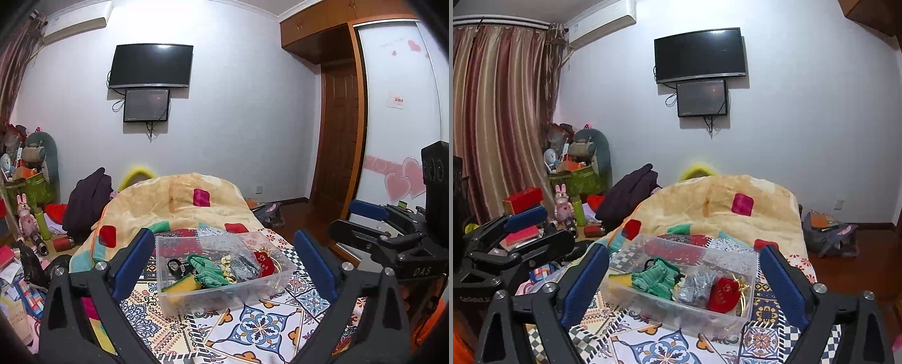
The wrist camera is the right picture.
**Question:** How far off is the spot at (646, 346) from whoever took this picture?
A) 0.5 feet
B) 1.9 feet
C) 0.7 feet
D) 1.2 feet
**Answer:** C

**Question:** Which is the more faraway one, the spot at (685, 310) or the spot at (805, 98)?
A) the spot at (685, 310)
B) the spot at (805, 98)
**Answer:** B

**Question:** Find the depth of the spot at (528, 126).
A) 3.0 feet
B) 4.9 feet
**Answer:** B

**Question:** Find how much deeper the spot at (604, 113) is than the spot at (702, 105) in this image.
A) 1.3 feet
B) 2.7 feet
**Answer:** A

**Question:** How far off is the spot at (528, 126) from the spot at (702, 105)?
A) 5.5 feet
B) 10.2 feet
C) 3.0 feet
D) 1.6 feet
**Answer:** A

